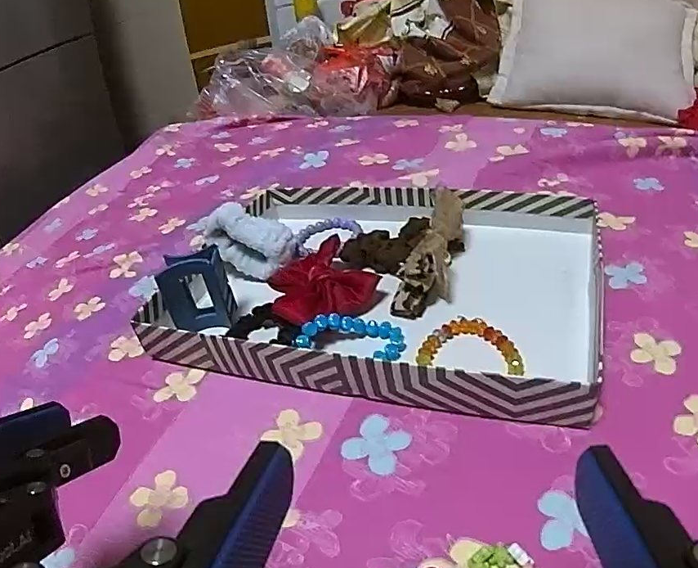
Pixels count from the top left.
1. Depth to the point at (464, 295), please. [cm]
Around 36.8 centimeters
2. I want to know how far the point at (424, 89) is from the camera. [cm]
Around 95.9 centimeters
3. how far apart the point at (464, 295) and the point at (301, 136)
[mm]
Around 547 millimeters
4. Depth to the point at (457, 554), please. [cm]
Around 20.6 centimeters
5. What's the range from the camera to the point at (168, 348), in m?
Around 0.356 meters
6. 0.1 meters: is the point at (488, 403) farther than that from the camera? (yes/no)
Yes
